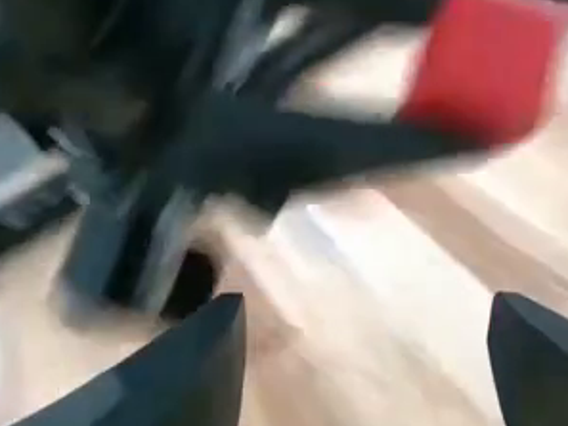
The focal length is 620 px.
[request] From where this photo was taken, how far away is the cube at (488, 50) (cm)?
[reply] About 15.3 centimeters.
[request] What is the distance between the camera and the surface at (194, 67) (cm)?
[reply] Maybe 18.2 centimeters.
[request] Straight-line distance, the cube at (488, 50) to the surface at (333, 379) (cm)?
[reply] Somewhere around 20.2 centimeters.
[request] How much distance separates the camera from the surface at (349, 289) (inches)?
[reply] 14.0 inches.
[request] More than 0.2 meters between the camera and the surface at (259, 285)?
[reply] Yes
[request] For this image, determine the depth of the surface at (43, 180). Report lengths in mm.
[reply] Roughly 649 millimeters from the viewpoint.
